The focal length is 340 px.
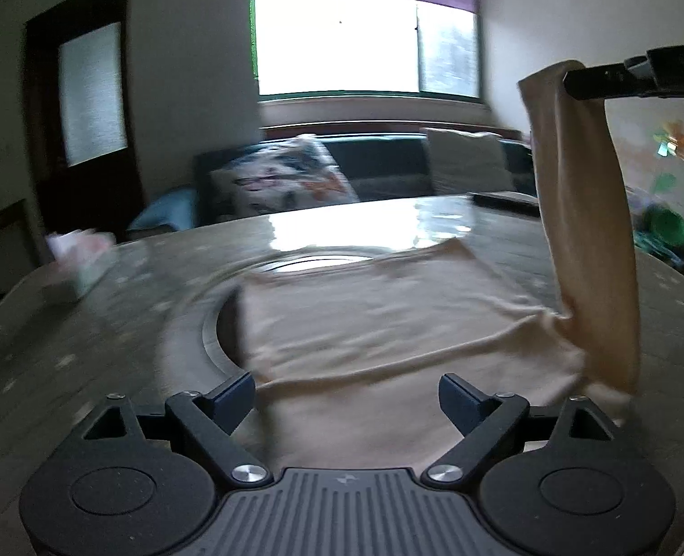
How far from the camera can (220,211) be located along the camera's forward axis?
62.13 inches

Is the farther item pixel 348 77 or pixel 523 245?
pixel 348 77

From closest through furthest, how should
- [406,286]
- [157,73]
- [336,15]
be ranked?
[406,286]
[157,73]
[336,15]

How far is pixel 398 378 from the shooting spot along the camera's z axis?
8.77 inches

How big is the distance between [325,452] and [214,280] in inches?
11.31

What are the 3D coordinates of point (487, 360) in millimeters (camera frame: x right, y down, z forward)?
(111, 62, 234)

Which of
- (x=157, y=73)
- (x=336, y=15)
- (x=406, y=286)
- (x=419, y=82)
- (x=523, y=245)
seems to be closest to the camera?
(x=406, y=286)

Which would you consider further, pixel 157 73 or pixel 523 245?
pixel 157 73

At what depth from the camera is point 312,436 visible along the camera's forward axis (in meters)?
0.18

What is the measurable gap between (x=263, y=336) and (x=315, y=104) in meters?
2.49

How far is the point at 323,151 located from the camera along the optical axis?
5.622 feet

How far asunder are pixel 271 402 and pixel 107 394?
0.506 feet

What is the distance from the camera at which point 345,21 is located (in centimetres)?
218.5

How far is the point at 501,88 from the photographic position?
2.42 m

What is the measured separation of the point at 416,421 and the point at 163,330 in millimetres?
257

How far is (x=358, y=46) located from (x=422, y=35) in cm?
60.9

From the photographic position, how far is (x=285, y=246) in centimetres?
47.7

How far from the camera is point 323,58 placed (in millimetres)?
2316

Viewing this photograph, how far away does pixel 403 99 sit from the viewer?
2485 millimetres

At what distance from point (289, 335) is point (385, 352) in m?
0.09

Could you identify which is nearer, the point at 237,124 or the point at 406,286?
the point at 406,286

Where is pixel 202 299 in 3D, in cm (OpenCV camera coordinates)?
(-15.8, 2.3, 35.8)

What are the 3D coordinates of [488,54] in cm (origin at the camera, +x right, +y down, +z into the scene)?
(134.2, -211.9, 241.4)
